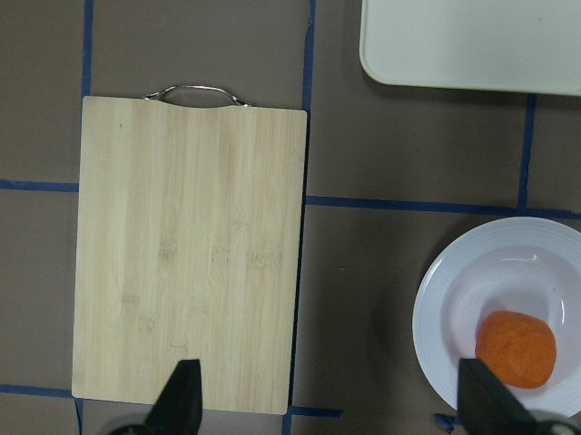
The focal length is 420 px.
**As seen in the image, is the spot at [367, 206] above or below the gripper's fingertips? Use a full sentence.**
The spot at [367, 206] appears above the gripper's fingertips in the image.

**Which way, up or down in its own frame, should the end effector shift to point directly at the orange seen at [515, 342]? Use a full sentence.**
To aim directly at the orange seen at [515, 342], the end effector must shift, in its own frame, down.

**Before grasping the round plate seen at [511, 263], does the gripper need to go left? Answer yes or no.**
No

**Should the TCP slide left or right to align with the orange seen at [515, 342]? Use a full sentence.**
In this image, the orange seen at [515, 342] sits on the gripper's right.

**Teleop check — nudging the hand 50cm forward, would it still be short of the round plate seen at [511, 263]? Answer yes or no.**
No

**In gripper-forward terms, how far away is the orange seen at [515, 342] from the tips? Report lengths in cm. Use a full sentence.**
Projected onto the approach axis, the distance from the fingertips to the orange seen at [515, 342] comes to 23.5cm.

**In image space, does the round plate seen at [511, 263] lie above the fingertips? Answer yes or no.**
Yes.

